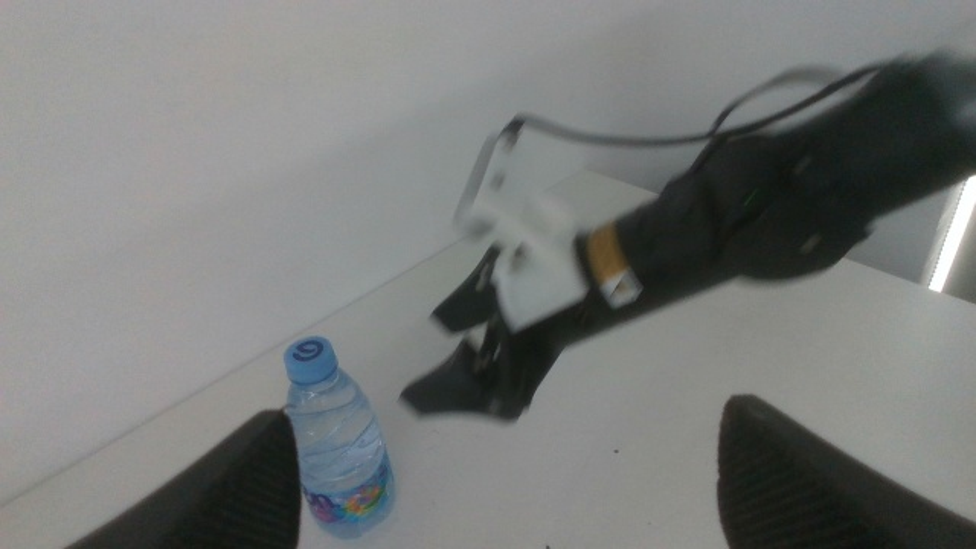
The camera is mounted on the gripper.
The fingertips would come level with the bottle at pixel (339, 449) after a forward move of 0.285 m.
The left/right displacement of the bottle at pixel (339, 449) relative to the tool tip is 0.103 m left.
